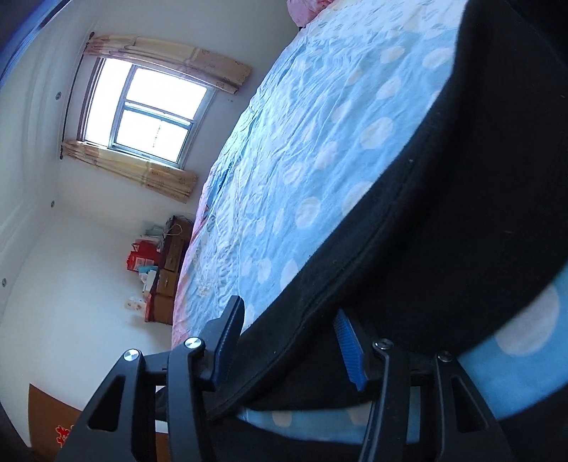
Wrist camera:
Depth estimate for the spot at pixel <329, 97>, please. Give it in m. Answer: 0.20
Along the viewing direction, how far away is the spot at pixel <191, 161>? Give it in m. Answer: 2.08
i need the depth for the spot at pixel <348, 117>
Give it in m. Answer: 0.16
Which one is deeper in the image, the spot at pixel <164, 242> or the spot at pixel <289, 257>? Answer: spot at pixel <164, 242>
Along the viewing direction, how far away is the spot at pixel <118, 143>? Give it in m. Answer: 1.75
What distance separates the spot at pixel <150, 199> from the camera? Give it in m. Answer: 2.24
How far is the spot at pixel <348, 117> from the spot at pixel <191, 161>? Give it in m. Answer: 2.34
